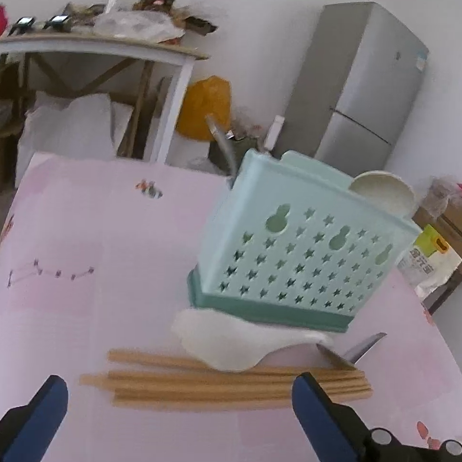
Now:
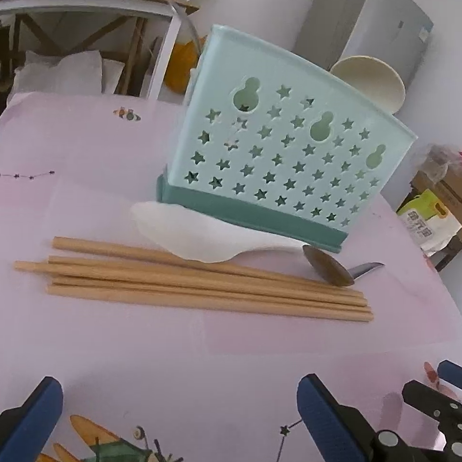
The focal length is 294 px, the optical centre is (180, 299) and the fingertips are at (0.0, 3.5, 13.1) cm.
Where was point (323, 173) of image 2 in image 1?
[336, 274]
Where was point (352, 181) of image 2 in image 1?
[361, 276]
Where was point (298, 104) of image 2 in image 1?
[321, 222]
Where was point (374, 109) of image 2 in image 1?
[386, 216]
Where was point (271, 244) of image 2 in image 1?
[290, 343]
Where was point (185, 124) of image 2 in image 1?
[221, 244]
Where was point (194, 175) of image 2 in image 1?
[226, 284]
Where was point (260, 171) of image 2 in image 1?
[282, 278]
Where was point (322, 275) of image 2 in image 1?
[331, 364]
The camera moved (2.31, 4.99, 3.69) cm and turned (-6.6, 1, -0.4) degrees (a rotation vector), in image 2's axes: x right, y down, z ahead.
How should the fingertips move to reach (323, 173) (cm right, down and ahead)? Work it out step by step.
Same point in image 1: (336, 274)
Lens distortion: too large to triangulate
Depth by eye ≈ 19.1 cm
Right of the camera ≈ 10.9 cm
Down from the camera ≈ -9.7 cm
Offset = (right, down, depth) - fingertips = (10.9, -9.7, 19.1) - (0.0, 3.5, 13.1) = (10.9, -13.2, 6.0) cm
Between the fingers? no
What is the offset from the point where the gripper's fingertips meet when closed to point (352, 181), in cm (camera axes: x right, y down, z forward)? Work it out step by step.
Same point in image 1: (361, 276)
Lens distortion: too large to triangulate
Depth by eye ≈ 19.6 cm
Right of the camera ≈ 14.0 cm
Down from the camera ≈ -9.6 cm
Offset = (right, down, depth) - fingertips = (14.0, -9.6, 19.6) - (0.0, 3.5, 13.1) = (14.0, -13.1, 6.5) cm
Between the fingers? no
